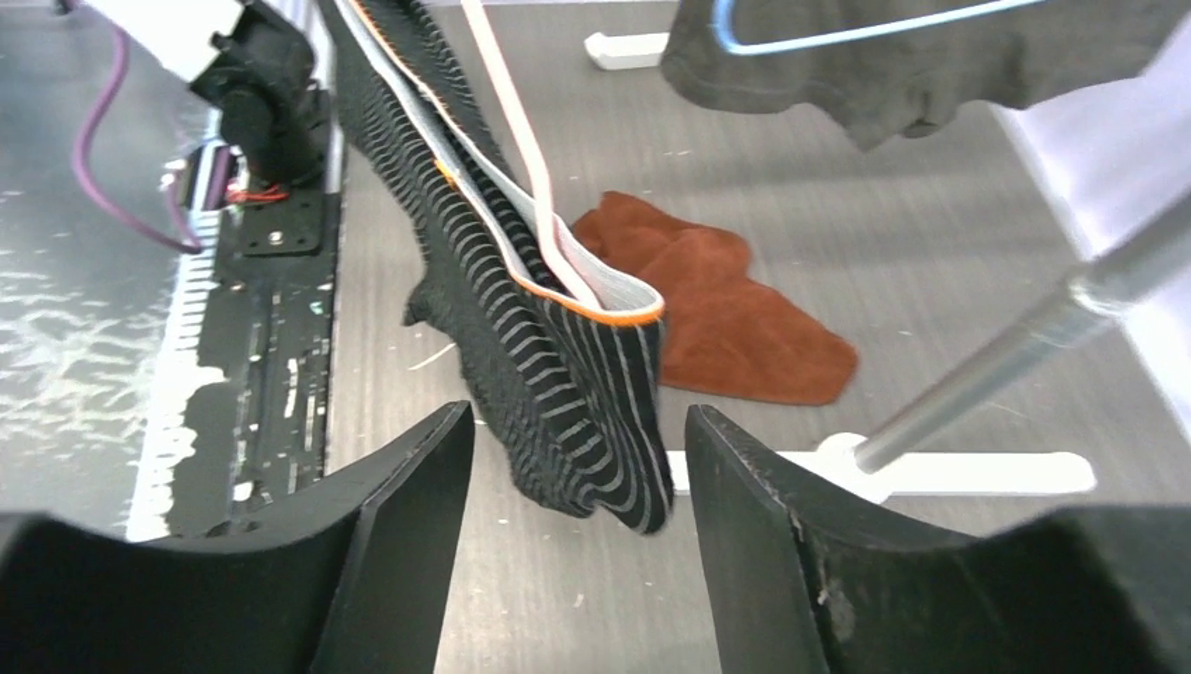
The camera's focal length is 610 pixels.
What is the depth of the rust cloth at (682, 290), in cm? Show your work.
Physical span ≈ 23.6 cm
Endpoints: (598, 206), (796, 404)
Span in pixels = √((796 − 598)² + (404 − 206)²) = 280 px
Distance from the camera = focal length × physical span ÷ span in pixels = 610 × 23.6 ÷ 280 = 51.4 cm
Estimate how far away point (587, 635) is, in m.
0.412
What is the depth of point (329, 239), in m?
0.540
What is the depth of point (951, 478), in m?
0.458
